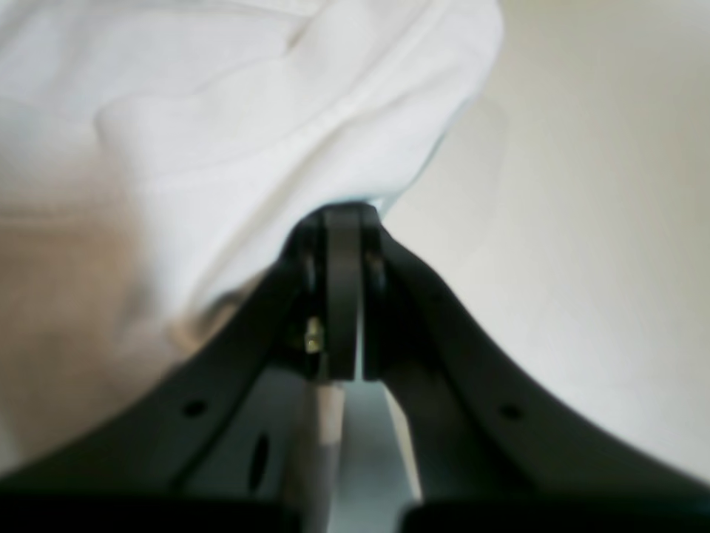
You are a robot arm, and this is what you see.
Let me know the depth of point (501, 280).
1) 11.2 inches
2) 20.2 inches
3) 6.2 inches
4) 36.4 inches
3
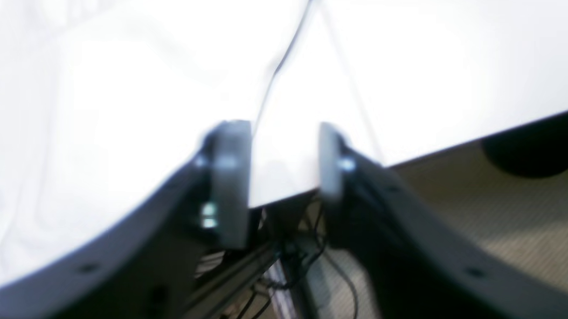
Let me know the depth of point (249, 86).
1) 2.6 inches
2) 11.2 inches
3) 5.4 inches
3
